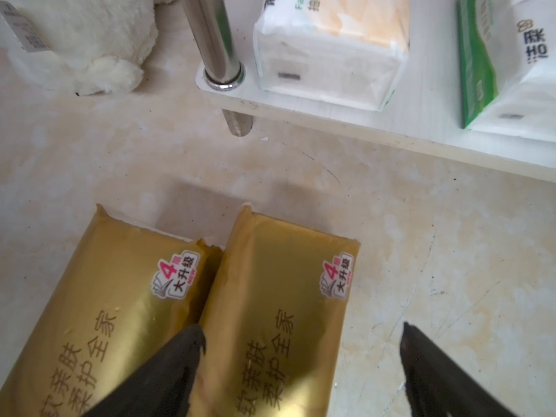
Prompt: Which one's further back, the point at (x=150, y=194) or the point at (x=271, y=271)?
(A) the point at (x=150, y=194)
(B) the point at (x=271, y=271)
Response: (A)

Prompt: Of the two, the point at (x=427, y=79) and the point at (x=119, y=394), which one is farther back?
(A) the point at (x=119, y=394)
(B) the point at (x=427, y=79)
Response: (B)

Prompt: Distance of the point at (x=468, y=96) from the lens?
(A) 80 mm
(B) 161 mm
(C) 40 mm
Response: (B)

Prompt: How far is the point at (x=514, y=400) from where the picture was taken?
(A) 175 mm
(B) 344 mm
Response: (A)

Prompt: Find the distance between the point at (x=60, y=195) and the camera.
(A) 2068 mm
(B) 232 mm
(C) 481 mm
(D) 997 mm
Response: (B)

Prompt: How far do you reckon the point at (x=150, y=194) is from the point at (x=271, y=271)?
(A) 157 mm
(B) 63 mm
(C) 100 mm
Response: (A)

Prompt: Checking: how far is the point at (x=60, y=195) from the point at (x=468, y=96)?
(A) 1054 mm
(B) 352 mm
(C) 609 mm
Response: (B)

